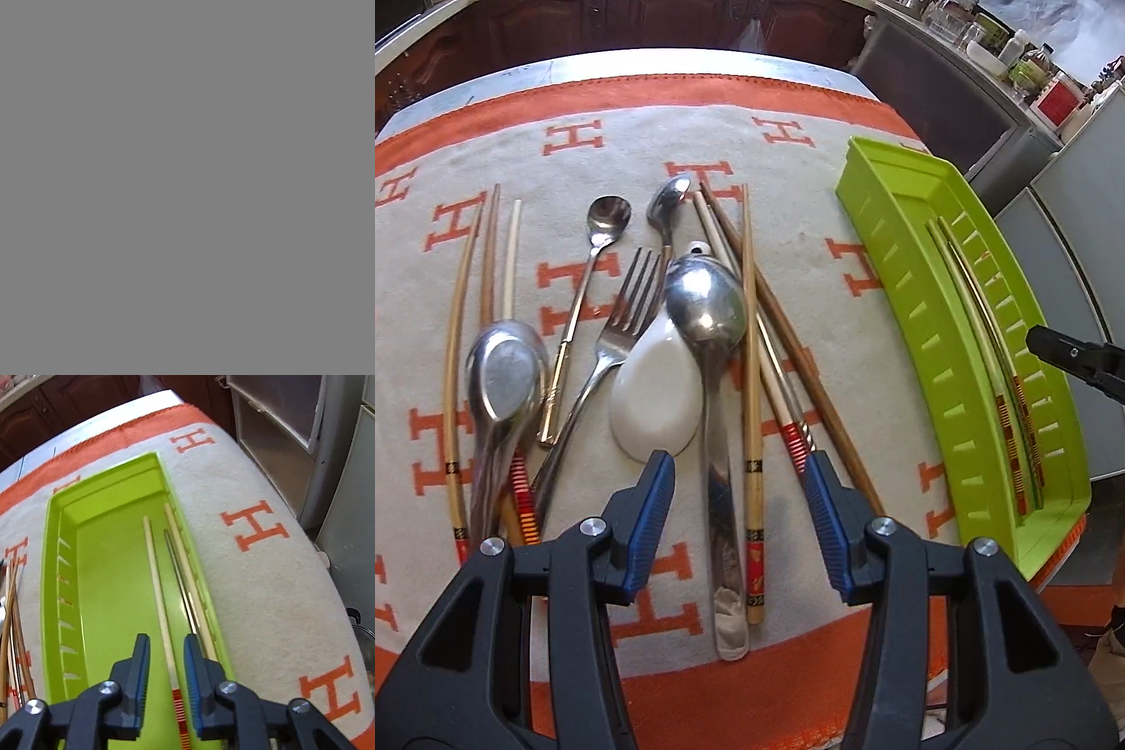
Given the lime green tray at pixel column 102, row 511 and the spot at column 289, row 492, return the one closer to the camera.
lime green tray at pixel column 102, row 511
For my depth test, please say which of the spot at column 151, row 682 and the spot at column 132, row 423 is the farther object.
spot at column 132, row 423
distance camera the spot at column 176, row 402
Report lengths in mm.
353
